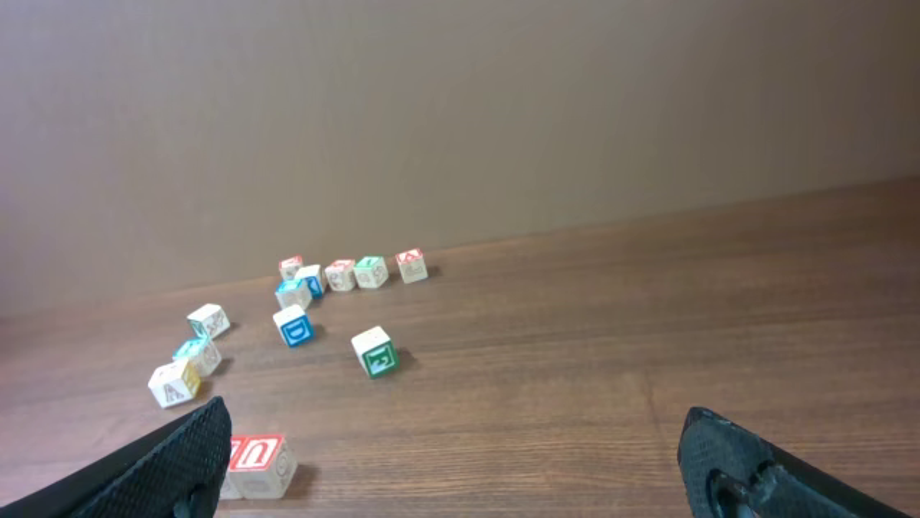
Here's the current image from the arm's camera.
[INFO] required lateral move for the arch-letter cube at x=174, y=382: left
[INFO] the arch-letter cube at x=174, y=382 ahead of fingertips along the gripper's pointing direction: 27.5 cm
